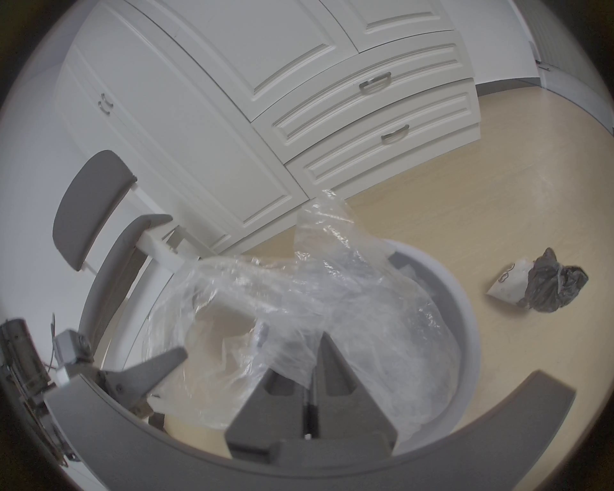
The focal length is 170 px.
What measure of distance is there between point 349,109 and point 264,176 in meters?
0.38

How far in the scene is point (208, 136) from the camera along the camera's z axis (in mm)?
465

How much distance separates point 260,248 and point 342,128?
2.132 feet

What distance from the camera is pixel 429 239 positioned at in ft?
1.20

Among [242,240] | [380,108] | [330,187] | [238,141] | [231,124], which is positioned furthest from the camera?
[242,240]

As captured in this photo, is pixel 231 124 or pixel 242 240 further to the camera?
pixel 242 240

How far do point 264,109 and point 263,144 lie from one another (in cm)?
11.5

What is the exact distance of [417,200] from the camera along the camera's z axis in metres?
0.46

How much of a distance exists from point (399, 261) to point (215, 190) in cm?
72.0

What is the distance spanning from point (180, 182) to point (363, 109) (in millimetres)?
757

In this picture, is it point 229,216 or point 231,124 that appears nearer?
point 231,124

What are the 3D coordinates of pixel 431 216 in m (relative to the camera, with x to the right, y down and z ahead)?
(0.349, -0.082, 0.395)

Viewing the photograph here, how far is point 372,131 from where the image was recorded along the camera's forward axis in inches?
18.23

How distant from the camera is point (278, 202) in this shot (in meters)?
0.68

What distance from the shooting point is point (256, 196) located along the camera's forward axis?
65.8 centimetres

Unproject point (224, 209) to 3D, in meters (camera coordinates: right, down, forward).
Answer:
(-0.376, -0.166, 0.696)

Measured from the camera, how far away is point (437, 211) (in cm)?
39.2

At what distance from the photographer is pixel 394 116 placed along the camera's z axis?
41.4cm

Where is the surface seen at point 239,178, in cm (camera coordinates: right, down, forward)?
(-26.6, -26.4, 59.2)

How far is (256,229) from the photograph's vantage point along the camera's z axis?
79.2 cm

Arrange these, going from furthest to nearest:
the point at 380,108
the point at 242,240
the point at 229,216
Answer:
1. the point at 242,240
2. the point at 229,216
3. the point at 380,108

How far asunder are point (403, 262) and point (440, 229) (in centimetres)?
33.5

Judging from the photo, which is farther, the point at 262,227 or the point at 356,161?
the point at 262,227
